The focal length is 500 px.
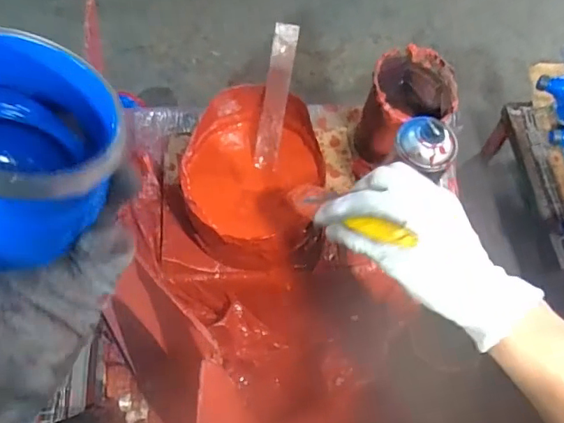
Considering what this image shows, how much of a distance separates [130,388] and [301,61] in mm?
685

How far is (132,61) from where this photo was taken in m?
1.01

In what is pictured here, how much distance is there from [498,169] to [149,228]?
688mm

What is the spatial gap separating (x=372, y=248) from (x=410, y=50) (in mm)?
326

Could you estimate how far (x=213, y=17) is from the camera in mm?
1087

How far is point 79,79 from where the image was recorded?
0.712 feet

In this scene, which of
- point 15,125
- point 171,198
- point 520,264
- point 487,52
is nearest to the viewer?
point 15,125

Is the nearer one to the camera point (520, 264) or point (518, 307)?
point (518, 307)

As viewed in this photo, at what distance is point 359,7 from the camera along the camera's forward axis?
3.658ft

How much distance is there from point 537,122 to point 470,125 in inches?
6.29

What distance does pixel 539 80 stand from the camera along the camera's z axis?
2.658 ft

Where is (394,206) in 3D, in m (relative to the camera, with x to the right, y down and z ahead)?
(0.086, -0.003, 0.379)

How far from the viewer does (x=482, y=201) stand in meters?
0.94

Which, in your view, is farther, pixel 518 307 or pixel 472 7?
pixel 472 7

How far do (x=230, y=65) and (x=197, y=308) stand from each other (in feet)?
1.97

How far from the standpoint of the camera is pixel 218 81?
1.02m

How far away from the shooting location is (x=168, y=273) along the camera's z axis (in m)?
0.59

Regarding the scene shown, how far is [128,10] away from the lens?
40.54 inches

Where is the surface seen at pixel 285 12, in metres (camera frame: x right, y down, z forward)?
(0.007, -0.439, 1.092)

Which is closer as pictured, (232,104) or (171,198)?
(232,104)

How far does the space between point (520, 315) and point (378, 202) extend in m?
0.12

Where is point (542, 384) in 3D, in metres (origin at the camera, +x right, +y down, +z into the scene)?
(0.169, 0.112, 0.323)

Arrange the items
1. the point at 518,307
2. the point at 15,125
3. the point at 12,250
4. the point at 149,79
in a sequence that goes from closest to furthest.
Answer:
1. the point at 12,250
2. the point at 15,125
3. the point at 518,307
4. the point at 149,79
